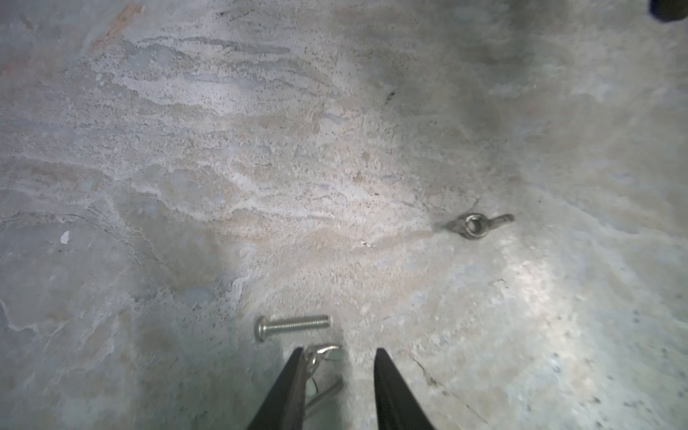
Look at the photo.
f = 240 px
> Please compute the straight-line distance between the spot at pixel (619, 300) and the silver wing nut at (326, 350). A rough figure will do.
139 mm
> Could you work out the distance between the spot at pixel (612, 374) and the worktop at (223, 167)? A rough figure will do.
222 mm
> Tell me: the silver wing nut at (326, 350) or the worktop at (223, 167), which is nearer the camera?
the silver wing nut
> The spot at pixel (252, 301) is how far from the camera? A rough figure will do.
135 mm
> Give me the direct distance from the spot at pixel (250, 39) to the spot at pixel (110, 144). A rough figure will do.
123 mm
